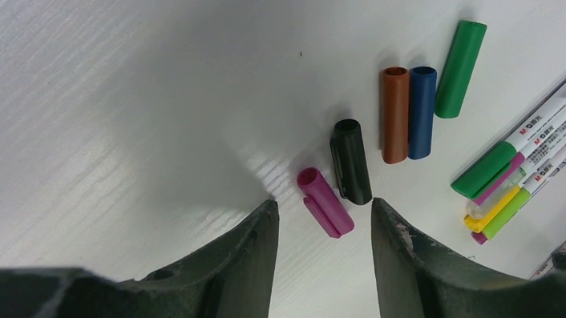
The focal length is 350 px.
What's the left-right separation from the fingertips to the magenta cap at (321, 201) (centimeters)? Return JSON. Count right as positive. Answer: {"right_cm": -0.1}
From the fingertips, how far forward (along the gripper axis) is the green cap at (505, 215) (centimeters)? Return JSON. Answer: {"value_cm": 3.9}
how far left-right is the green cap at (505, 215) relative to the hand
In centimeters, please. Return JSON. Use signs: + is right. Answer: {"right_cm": 12.3}
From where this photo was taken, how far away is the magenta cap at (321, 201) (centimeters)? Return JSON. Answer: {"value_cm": 14.9}
